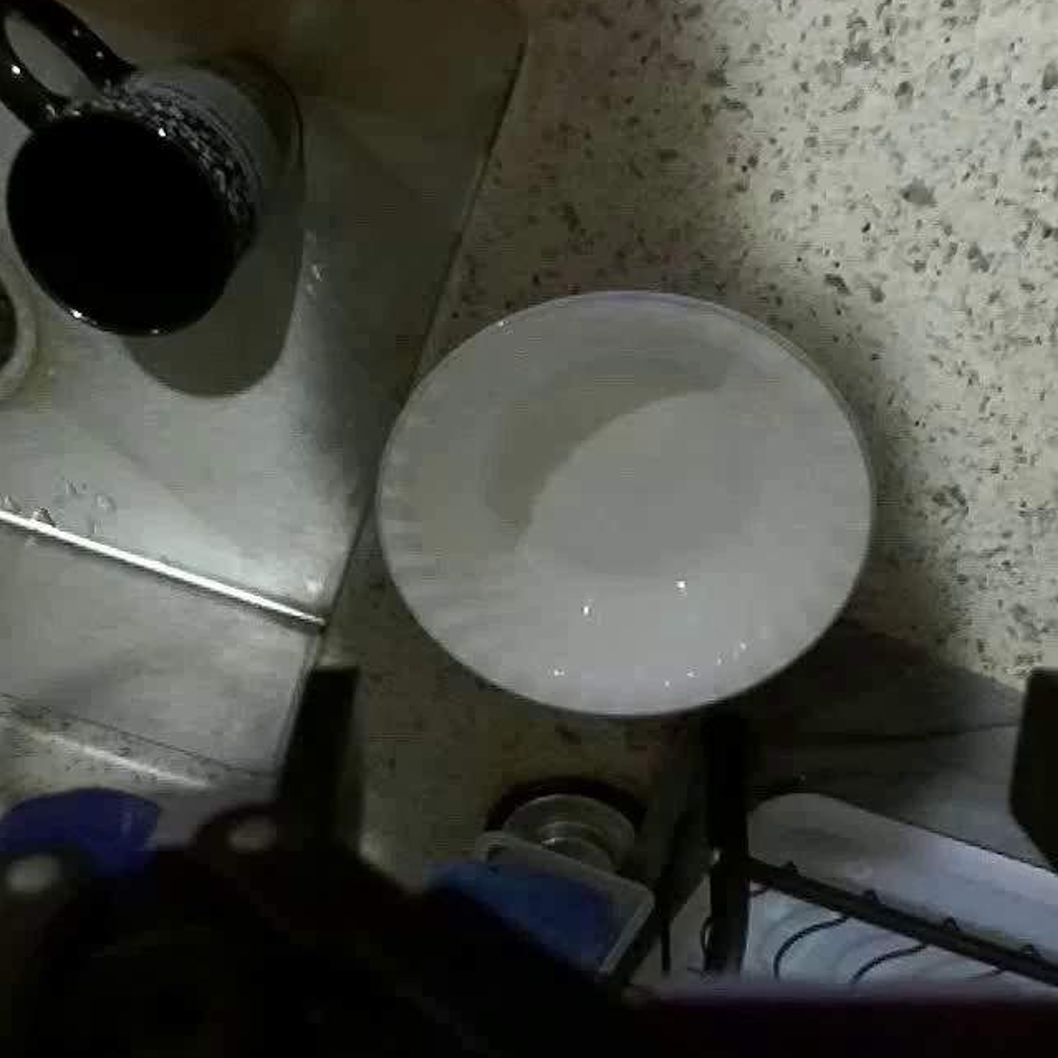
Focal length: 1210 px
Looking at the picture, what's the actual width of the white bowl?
179 millimeters
